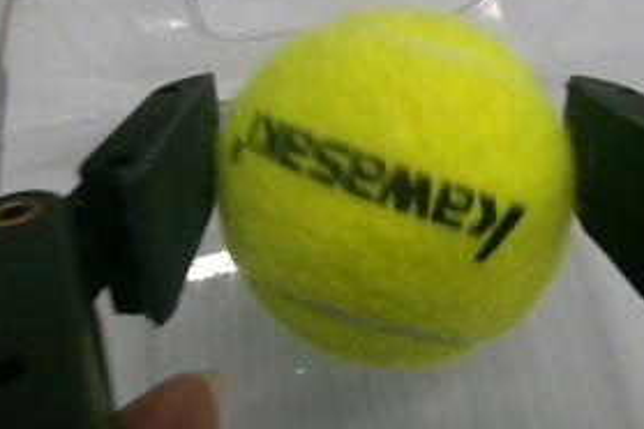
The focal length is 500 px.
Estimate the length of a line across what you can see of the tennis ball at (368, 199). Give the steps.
Physical size ≈ 6.4 cm
Opposite edges: (239, 264), (551, 109)
Size in pixels = √((551 − 239)² + (264 − 109)²) = 348 px
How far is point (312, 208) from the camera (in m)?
0.083
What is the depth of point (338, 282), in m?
0.084
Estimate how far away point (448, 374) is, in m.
0.156
